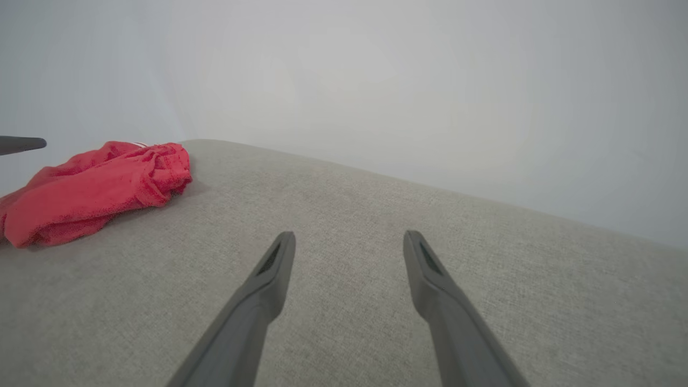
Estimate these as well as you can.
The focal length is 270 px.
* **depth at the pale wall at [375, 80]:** 406 millimeters
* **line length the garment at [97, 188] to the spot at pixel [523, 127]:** 505 millimeters
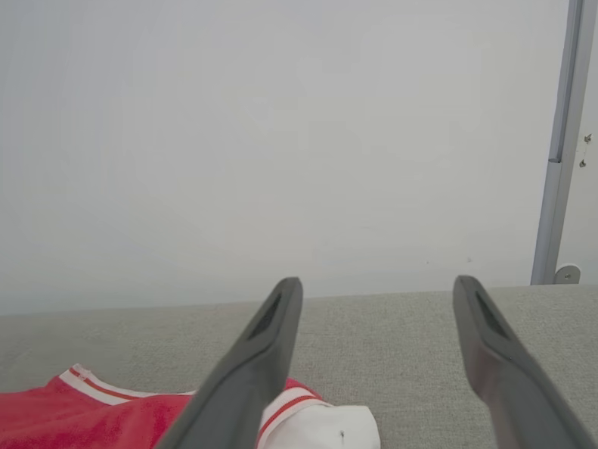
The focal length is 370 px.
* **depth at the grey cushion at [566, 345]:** 299 millimeters
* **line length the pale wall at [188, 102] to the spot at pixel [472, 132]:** 369 millimeters
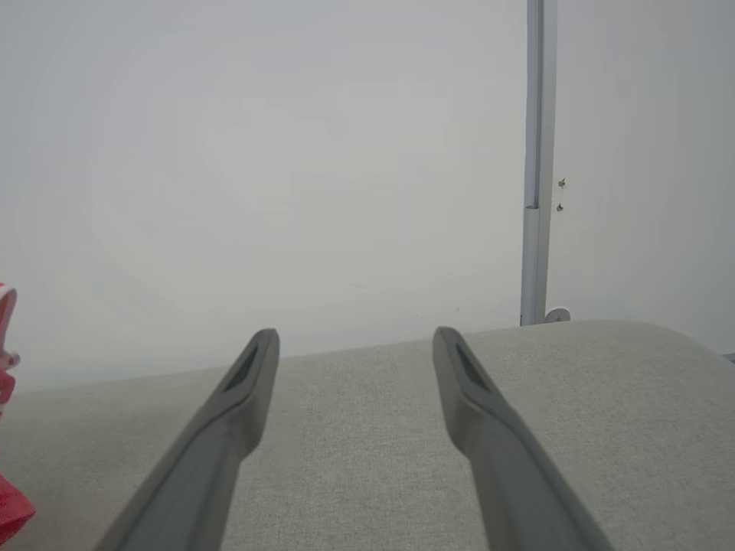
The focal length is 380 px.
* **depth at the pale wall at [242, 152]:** 496 millimeters
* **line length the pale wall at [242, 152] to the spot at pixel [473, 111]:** 310 millimeters
